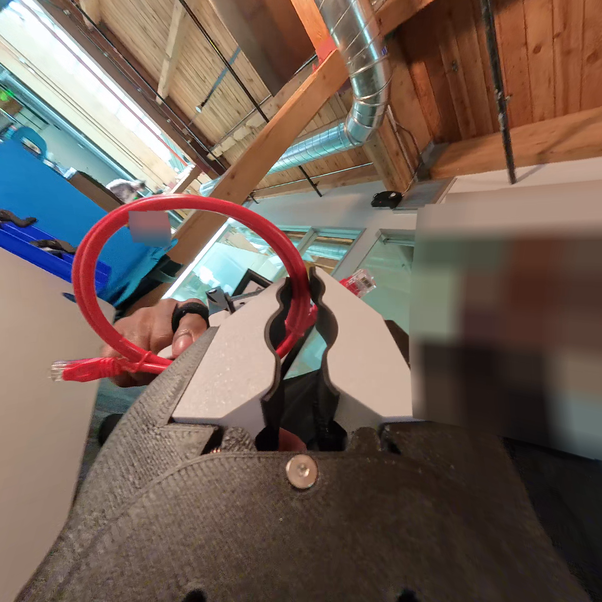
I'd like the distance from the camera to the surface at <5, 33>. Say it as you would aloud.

Three thousand seven hundred fifty-six millimetres

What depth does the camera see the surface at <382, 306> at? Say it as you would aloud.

Two thousand one hundred eighty-two millimetres

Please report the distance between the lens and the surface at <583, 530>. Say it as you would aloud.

Two hundred nineteen millimetres

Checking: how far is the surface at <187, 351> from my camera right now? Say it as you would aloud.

Eighty-three millimetres

